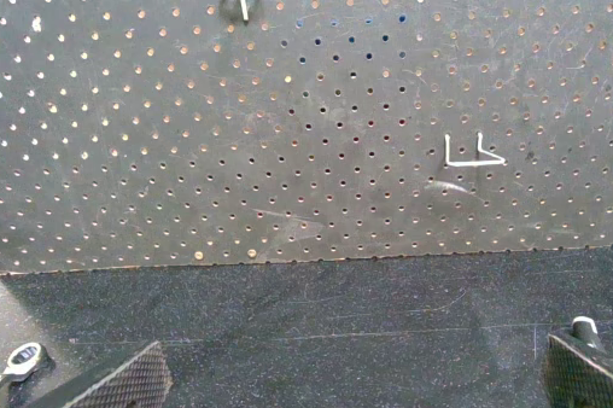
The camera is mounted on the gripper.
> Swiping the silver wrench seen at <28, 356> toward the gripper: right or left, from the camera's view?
right
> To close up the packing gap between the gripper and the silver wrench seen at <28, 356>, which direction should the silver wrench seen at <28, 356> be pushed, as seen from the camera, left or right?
right
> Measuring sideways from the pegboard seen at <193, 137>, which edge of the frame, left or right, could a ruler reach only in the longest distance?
right
